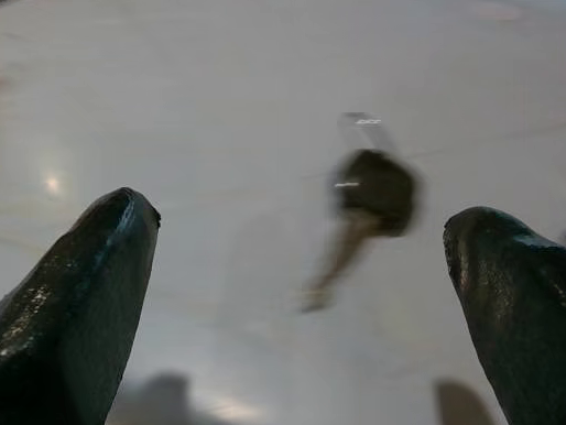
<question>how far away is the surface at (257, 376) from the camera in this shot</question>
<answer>12.2 cm</answer>
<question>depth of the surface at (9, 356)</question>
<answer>5.5 cm</answer>
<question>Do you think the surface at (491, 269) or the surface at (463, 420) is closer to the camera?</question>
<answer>The surface at (491, 269)</answer>
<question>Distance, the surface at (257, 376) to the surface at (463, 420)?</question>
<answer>5.3 cm</answer>
